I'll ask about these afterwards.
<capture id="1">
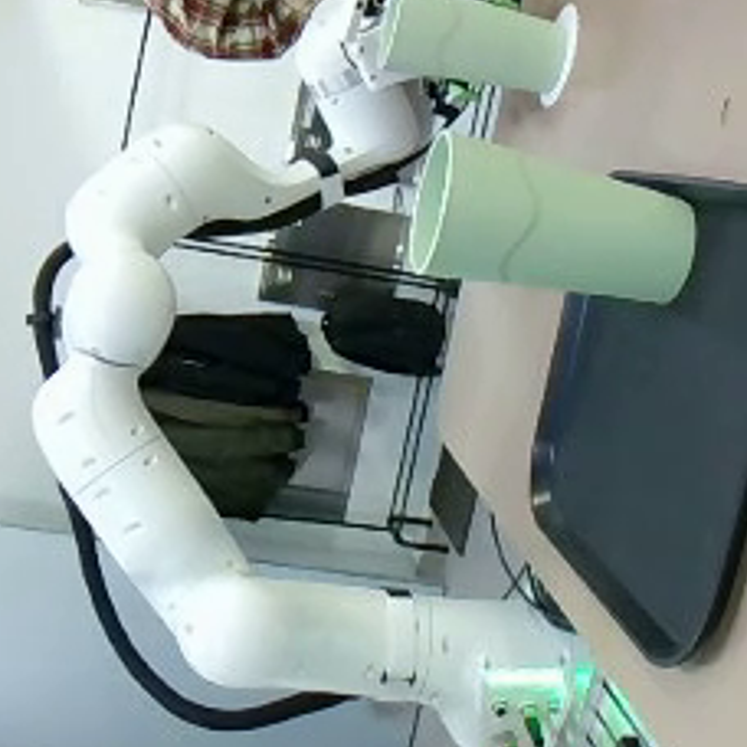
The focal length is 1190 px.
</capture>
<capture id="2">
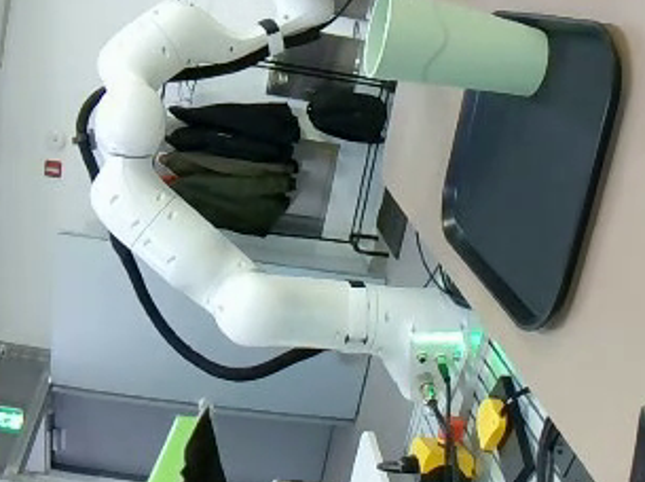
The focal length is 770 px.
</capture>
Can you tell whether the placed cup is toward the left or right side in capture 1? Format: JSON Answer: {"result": "right"}
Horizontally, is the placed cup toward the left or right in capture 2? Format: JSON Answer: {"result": "right"}
